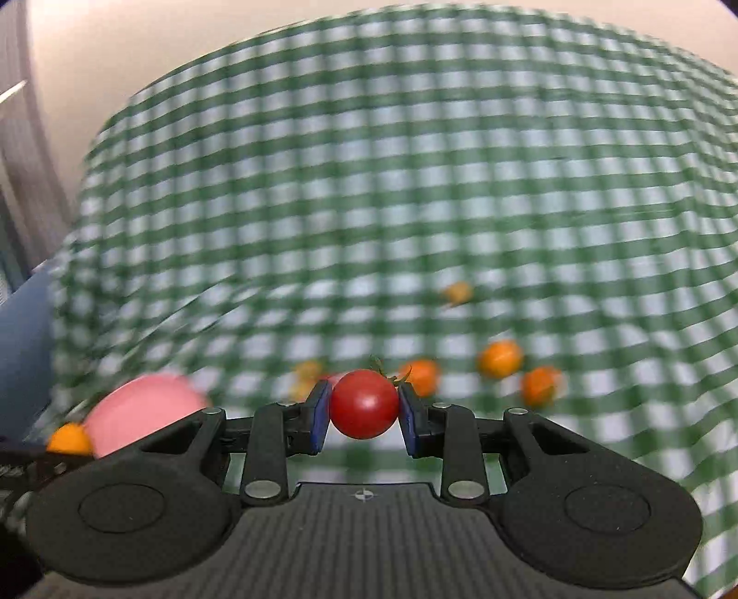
Q: Roughly how far is the point at (533, 117) from the point at (154, 396) in the actual scene? Answer in a sentence.
A: A straight line from the point at (533, 117) to the point at (154, 396) would be 27.4in long.
Q: How far back from the lens is the point at (624, 293)? Answer in a sentence.
A: Looking through the camera, the point at (624, 293) is about 14.1in away.
Q: How far is the point at (101, 431) from me, looking through this camera? Answer in a sentence.
A: The distance between the lens and the point at (101, 431) is 12.5in.
Q: Which one is more in the foreground, the point at (240, 241) or the point at (562, 437)? Answer in a sentence.
A: Depth-wise, of the point at (240, 241) and the point at (562, 437), the nearer is the point at (562, 437).
Q: What is the direct line distance between the point at (624, 293) and the point at (562, 437)? Answer in a sentence.
A: The 3D distance between the point at (624, 293) and the point at (562, 437) comes to 16.1in.
